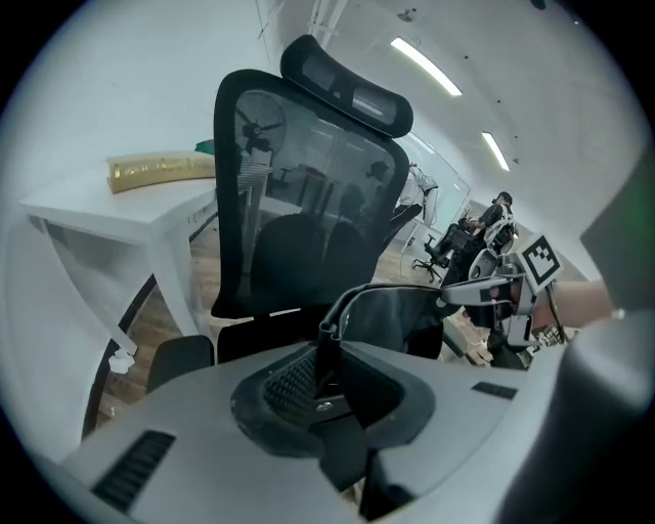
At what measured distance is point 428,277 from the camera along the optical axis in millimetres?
2447

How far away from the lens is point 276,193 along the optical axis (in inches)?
11.31

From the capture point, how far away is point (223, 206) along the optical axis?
0.770 feet

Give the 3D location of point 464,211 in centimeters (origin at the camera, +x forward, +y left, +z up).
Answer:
(349.6, -406.0, 155.8)

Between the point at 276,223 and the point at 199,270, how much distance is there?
129.2cm

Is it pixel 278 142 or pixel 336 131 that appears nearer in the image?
pixel 278 142

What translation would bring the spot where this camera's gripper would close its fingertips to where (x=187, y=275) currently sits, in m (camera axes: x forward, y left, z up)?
(0.115, 0.258, 0.032)

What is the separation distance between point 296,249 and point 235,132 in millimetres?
269

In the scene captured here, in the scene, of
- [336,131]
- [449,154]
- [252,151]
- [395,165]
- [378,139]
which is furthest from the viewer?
[449,154]

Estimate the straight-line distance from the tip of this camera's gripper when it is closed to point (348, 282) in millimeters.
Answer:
399

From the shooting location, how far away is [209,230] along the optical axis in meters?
1.592

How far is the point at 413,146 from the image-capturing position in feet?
8.386

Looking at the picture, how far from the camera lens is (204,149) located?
0.977 feet

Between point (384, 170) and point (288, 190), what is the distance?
11.17 inches

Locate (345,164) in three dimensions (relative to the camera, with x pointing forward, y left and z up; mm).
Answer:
(331, -47, 241)

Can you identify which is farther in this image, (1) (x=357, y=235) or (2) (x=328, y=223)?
(1) (x=357, y=235)

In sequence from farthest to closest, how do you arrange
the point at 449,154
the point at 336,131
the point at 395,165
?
the point at 449,154 > the point at 395,165 > the point at 336,131

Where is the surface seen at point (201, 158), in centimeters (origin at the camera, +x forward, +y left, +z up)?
(23.5, 26.5, 22.7)

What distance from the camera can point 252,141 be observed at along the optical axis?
217mm

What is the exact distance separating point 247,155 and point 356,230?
322 mm

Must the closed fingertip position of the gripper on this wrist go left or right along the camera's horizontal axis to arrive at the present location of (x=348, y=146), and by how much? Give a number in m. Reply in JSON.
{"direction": "right", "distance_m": 0.046}

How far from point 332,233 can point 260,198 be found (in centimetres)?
19.5

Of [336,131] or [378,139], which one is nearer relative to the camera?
[336,131]

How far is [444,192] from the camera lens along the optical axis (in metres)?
3.296

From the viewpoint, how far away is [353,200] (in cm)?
38.3

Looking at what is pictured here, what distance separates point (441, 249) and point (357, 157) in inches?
97.72
